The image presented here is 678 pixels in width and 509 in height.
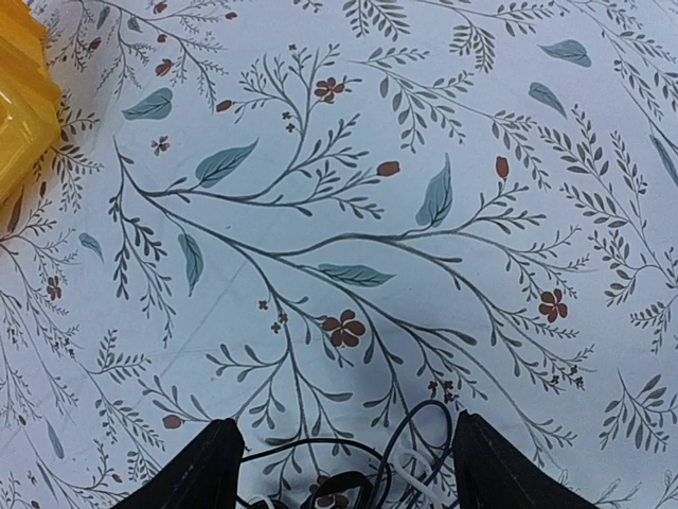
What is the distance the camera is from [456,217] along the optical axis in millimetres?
143

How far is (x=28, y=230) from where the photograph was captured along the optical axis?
16.5 centimetres

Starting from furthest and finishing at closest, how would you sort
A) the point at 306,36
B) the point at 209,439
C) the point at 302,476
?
the point at 306,36, the point at 302,476, the point at 209,439

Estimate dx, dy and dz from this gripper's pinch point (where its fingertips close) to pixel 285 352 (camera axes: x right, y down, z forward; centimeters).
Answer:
(-2.4, -1.1, 5.0)

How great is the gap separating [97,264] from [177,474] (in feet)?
0.45

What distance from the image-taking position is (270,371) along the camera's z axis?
0.14 m

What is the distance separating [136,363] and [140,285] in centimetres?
3.8

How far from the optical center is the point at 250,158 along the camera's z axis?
15.4 cm

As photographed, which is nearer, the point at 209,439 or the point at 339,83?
the point at 209,439

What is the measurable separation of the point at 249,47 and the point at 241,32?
1.3cm

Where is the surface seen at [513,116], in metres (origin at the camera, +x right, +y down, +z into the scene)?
(0.079, -0.063, 0.146)

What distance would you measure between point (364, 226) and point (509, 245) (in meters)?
0.06

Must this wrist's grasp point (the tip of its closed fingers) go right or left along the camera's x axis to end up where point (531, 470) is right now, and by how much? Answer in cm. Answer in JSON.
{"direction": "right", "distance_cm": 3.9}

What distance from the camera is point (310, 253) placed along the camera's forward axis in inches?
5.79

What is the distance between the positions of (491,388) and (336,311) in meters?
0.07

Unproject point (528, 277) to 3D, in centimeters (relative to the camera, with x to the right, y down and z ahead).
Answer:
(7.9, 1.1, 13.8)

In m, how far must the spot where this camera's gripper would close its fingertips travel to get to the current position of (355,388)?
0.05

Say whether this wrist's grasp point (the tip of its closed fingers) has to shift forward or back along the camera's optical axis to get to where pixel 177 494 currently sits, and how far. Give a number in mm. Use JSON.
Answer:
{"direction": "back", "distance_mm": 35}

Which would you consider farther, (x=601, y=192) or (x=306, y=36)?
(x=306, y=36)

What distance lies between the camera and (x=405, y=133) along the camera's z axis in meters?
0.15

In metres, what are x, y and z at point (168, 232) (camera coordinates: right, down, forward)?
(-0.079, -0.009, 0.154)

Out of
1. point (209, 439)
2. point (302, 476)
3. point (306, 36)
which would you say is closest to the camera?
point (209, 439)

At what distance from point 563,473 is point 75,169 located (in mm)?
300

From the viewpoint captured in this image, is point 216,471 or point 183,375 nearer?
point 216,471

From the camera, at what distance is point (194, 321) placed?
14.9cm

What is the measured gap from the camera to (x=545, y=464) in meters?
0.13

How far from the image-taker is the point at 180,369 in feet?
0.48
